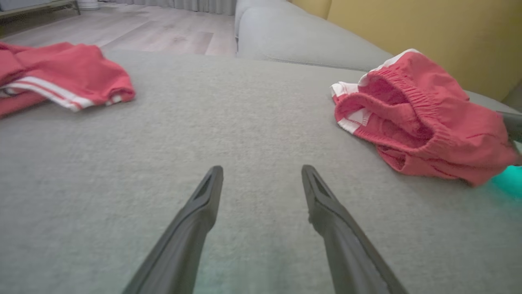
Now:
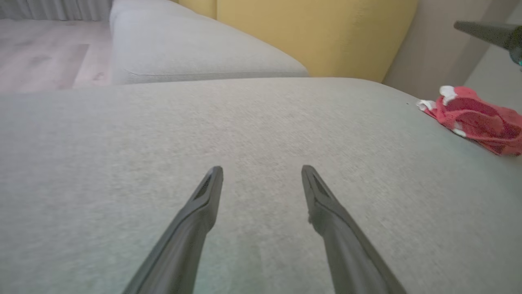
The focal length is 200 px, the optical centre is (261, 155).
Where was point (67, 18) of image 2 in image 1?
[198, 9]
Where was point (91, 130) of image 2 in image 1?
[272, 78]
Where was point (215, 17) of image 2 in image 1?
[326, 17]
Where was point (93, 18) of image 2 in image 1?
[217, 12]
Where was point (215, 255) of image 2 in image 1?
[352, 145]
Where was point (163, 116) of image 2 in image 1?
[310, 80]
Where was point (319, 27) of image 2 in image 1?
[438, 34]
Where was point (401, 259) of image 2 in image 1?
[473, 191]
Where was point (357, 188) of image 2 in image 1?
hidden
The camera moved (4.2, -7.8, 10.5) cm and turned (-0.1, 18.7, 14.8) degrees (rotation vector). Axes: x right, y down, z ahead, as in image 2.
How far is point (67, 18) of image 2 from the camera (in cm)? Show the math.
Match in image 1: (198, 9)
Lens distortion: too large to triangulate
Estimated depth ≈ 231.8 cm
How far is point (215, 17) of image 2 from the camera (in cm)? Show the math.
Match in image 1: (326, 17)
Lens distortion: small
Corrected for the turn = (326, 17) rotated by (0.1, -18.7, -14.8) degrees = (223, 16)
Parallax in x = 223 - 215 = 8 px, too small to triangulate
Estimated depth ≈ 135.1 cm
